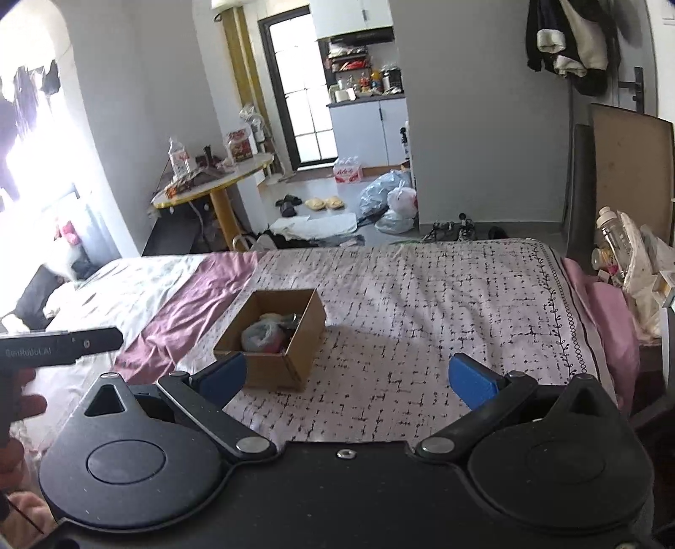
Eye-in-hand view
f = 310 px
Please compare the spot at (405, 118) and the spot at (248, 164) and say which is nearer to the camera. Tell me briefly.
=> The closer one is the spot at (248, 164).
Based on this photo, what's the distance between the spot at (140, 161) and the spot at (131, 239)? In cm, please. Tell me briefly.
=> Around 49 cm, point to point.
which one is more distant the spot at (354, 410) or the spot at (495, 37)
Tell me briefly.
=> I think the spot at (495, 37).
Of the spot at (131, 239) and the spot at (573, 316), which lies nearer to the camera? Tell me briefly.
=> The spot at (573, 316) is nearer.
